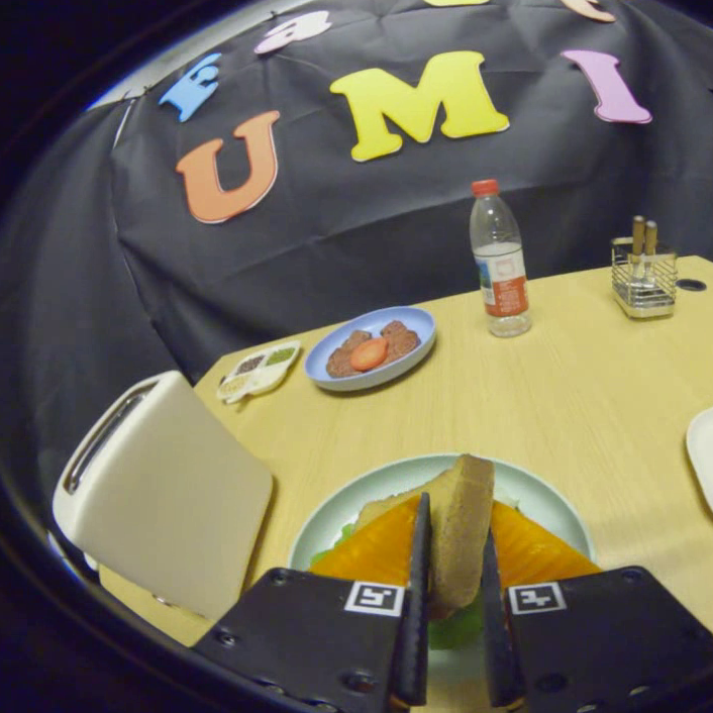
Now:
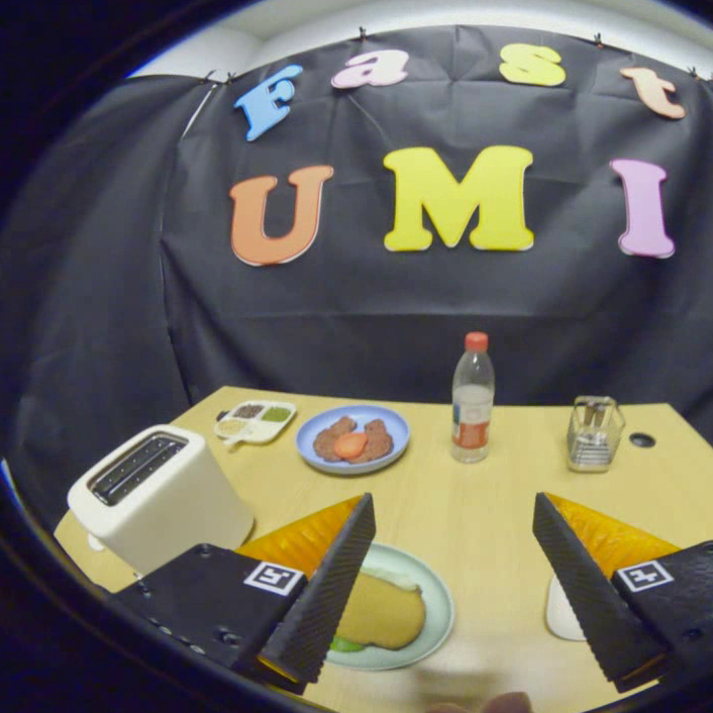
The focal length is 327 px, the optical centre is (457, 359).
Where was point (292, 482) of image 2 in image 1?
[312, 419]
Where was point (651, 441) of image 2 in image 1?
[701, 285]
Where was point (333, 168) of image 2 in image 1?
[278, 110]
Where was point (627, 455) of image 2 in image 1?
[685, 299]
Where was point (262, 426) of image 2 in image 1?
[266, 372]
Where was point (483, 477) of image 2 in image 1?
[537, 346]
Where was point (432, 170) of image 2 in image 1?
[384, 83]
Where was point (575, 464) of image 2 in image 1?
[635, 311]
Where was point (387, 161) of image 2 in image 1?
[334, 87]
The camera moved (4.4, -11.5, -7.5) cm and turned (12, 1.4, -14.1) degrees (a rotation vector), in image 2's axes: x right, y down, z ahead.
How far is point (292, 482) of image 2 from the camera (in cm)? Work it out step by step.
Match in image 1: (312, 419)
Lens distortion: too large to triangulate
Depth ≈ 43.6 cm
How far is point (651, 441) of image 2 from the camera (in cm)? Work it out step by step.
Match in image 1: (701, 285)
Lens distortion: too large to triangulate
Depth ≈ 52.8 cm
